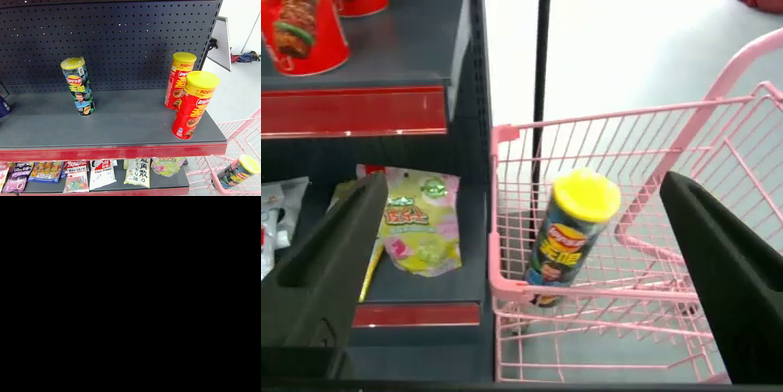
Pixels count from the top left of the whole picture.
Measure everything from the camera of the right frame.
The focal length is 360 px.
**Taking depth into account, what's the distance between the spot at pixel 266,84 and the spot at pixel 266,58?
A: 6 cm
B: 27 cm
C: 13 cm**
A

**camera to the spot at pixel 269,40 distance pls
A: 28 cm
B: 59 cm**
A

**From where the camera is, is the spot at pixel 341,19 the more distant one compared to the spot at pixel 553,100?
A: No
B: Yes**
A

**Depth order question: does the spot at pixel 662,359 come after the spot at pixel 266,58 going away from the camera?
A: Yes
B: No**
A

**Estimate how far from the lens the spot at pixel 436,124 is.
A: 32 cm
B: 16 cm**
A

